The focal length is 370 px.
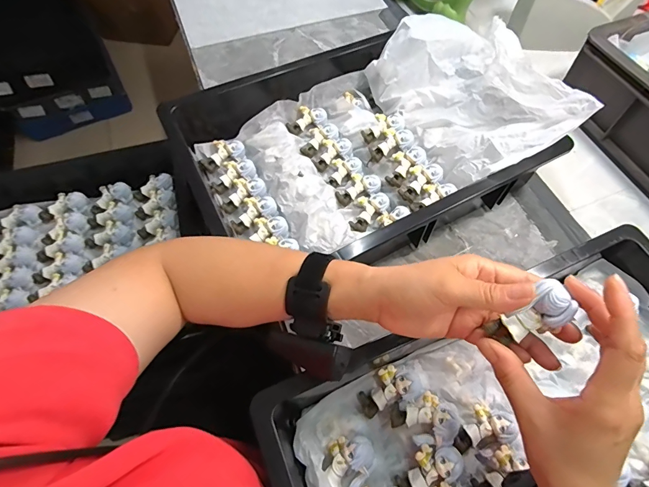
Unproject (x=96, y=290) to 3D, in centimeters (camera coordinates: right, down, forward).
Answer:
(-15.8, 3.3, 27.8)

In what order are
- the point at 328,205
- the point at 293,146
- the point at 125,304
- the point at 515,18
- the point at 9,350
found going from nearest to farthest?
1. the point at 9,350
2. the point at 125,304
3. the point at 328,205
4. the point at 293,146
5. the point at 515,18

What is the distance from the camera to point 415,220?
379 mm

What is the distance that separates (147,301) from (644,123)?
62.3 cm

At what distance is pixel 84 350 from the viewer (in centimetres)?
24.3

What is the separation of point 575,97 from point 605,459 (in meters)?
0.359

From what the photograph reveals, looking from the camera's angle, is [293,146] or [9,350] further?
[293,146]

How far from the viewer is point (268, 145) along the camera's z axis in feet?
1.661

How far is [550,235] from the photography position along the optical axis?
454 millimetres

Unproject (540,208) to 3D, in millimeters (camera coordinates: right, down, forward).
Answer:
(297, -48, 472)

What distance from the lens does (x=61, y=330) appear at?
24.2 centimetres

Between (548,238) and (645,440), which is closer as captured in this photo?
(645,440)

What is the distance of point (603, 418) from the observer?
19.3 centimetres

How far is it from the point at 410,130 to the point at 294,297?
309mm

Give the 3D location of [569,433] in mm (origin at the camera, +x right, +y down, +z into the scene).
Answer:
(147, 114, 204)

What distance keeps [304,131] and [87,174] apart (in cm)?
35.3

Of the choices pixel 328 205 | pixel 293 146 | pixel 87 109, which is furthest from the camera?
pixel 87 109

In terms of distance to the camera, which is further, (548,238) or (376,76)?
(376,76)

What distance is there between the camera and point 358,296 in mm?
267

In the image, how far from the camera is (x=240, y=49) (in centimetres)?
66.2

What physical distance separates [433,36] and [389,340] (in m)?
0.405

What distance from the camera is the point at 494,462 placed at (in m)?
0.325

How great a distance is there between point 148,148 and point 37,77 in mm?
1536
